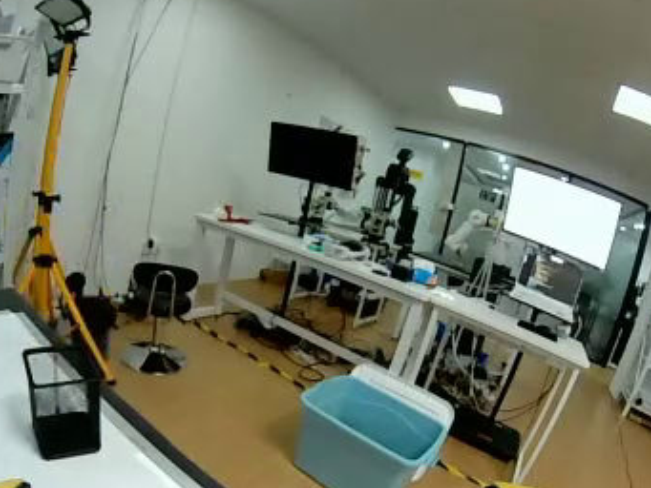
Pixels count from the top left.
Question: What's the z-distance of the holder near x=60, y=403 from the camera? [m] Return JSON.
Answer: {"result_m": 0.296}

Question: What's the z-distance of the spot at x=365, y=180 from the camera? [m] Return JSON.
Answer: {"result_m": 5.634}

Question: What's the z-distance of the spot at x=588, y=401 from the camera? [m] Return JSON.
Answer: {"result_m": 3.017}

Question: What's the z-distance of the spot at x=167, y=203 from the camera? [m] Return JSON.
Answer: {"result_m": 2.962}

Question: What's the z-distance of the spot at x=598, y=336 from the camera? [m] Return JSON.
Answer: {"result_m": 4.750}

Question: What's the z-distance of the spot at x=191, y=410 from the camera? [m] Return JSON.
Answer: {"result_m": 1.661}

